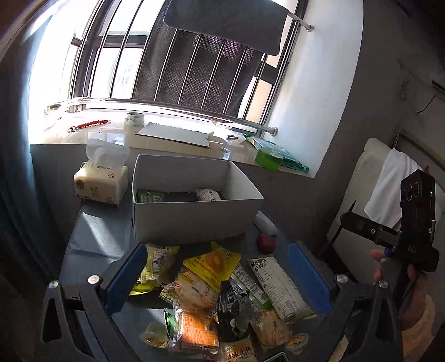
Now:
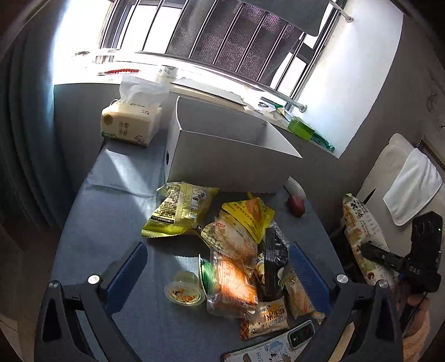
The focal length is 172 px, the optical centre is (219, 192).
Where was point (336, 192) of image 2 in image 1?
[317, 210]
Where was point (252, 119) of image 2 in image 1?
[216, 162]
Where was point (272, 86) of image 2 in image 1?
[239, 116]
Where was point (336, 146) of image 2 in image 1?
[310, 166]
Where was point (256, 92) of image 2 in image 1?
[225, 124]
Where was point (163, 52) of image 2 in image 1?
[129, 97]
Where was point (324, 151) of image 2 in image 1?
[297, 175]
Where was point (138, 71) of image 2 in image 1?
[107, 121]
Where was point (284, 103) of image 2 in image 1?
[254, 130]
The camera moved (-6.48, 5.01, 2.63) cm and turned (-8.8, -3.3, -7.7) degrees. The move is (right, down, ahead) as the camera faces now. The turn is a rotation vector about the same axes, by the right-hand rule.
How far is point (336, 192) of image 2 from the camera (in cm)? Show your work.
Same point in image 1: (317, 210)
Lens distortion: too large to triangulate
Depth: about 83.9 cm
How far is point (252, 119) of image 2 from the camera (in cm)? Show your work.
Same point in image 1: (216, 162)
Lens distortion: too large to triangulate
Depth: about 47.3 cm
